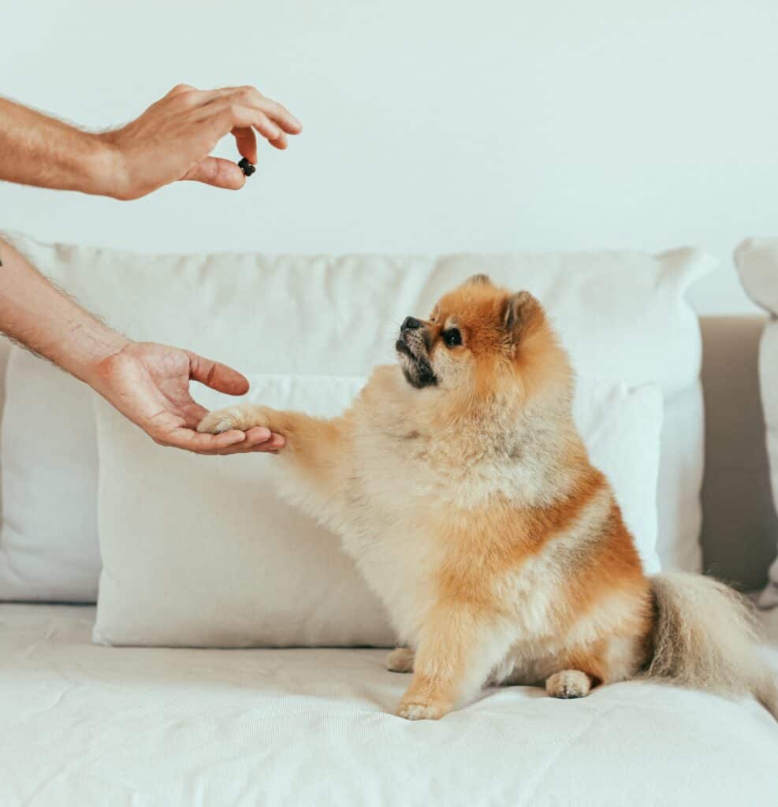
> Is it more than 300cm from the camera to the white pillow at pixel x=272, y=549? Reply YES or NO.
NO
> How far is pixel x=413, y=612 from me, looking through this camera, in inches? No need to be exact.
That's 58in.
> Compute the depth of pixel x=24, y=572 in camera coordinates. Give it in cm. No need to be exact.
I'd estimate 170cm.
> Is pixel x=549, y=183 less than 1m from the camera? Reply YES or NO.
NO
